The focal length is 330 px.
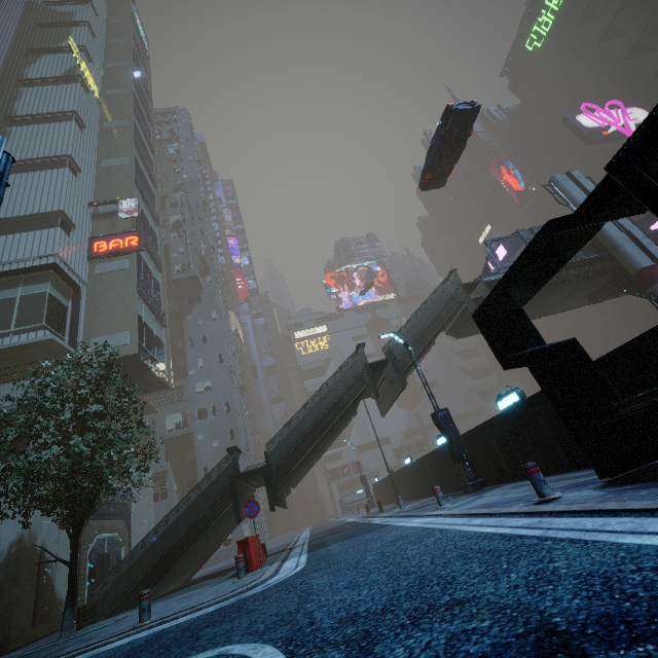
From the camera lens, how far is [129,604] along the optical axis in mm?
11156

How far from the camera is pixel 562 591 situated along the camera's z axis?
7.16ft

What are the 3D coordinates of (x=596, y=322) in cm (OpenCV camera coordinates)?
(5352, -134, 6575)

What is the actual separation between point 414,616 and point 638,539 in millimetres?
1888

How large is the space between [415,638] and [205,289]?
147ft

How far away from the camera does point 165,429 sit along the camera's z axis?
1344 inches

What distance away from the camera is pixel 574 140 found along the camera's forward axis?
64812 millimetres

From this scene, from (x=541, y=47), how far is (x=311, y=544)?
91275 millimetres

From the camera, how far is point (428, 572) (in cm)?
371

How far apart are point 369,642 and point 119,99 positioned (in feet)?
148

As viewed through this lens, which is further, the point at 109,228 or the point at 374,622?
the point at 109,228

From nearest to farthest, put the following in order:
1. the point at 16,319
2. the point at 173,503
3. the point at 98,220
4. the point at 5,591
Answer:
the point at 5,591
the point at 16,319
the point at 98,220
the point at 173,503

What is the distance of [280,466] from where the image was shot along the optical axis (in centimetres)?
1352

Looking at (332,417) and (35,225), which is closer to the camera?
(332,417)

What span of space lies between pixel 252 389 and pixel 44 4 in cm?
6375

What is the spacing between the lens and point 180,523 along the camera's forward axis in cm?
1245

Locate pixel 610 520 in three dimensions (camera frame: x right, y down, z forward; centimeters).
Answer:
(288, 196, 337)

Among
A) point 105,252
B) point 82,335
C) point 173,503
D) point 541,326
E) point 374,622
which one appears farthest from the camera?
point 541,326

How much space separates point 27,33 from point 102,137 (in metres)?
15.6

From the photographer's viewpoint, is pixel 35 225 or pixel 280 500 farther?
pixel 35 225

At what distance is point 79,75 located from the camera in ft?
96.4

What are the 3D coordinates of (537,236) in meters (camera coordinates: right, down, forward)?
(3.53, -1.56, 5.58)

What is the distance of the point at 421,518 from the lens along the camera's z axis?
31.2ft
